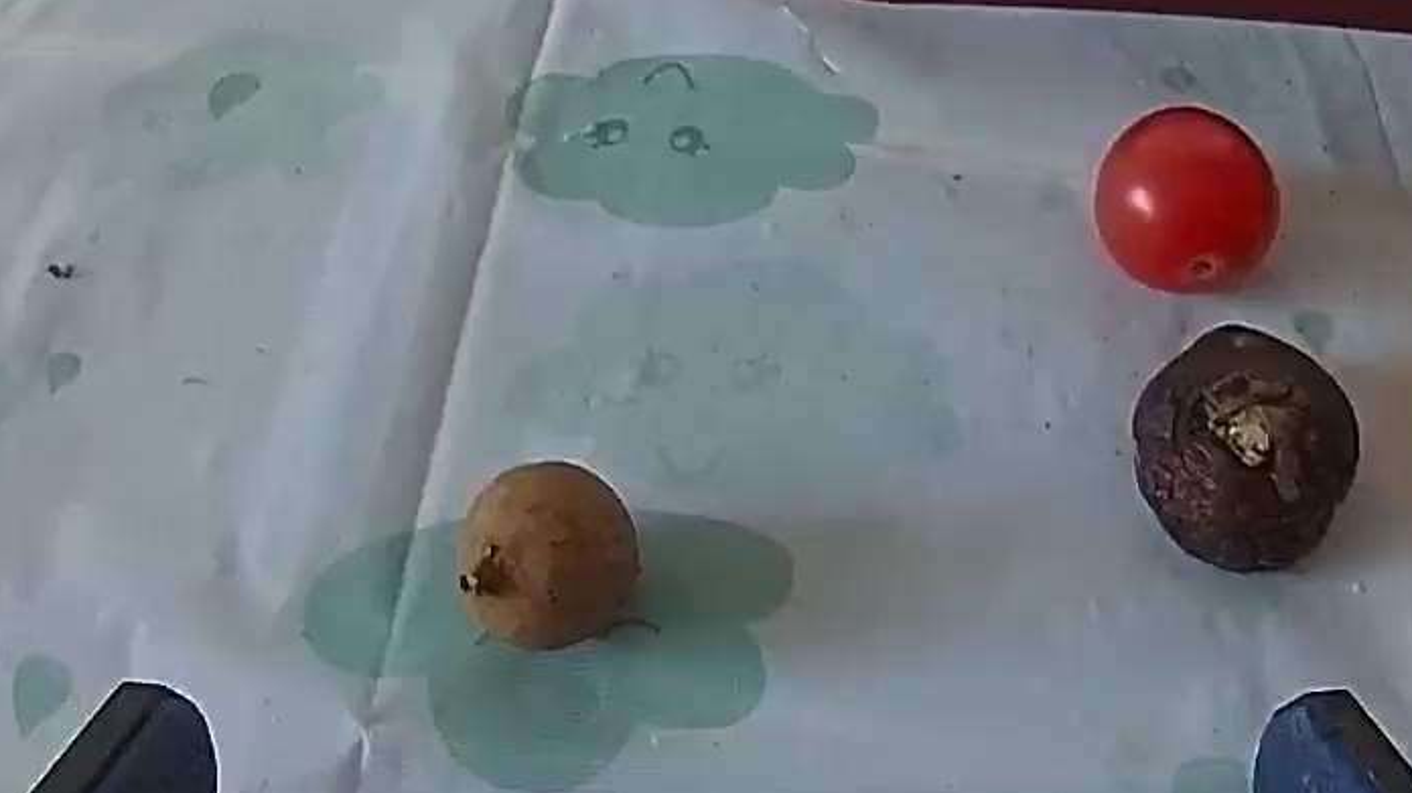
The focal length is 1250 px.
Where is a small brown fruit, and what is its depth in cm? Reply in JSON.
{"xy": [550, 536], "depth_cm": 15.9}
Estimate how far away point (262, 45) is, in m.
0.25
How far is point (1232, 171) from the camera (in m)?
0.18
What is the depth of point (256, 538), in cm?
18.4
